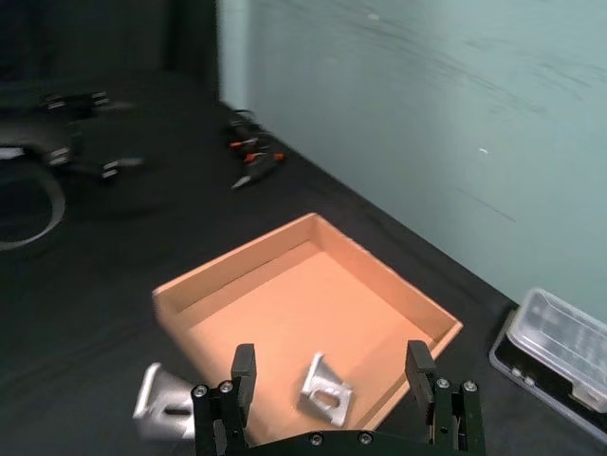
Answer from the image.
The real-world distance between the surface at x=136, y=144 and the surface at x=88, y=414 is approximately 40.3 cm.
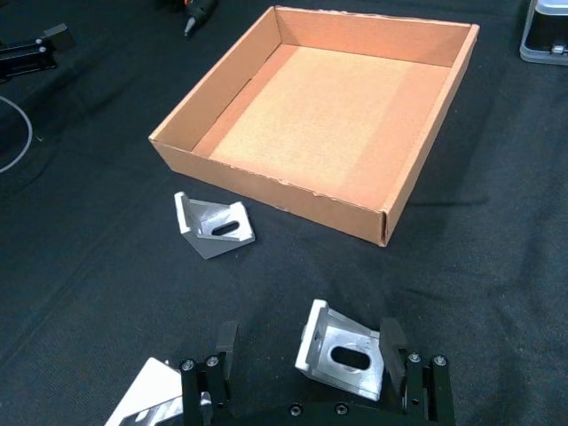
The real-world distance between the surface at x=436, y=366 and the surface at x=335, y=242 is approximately 12.1 cm.
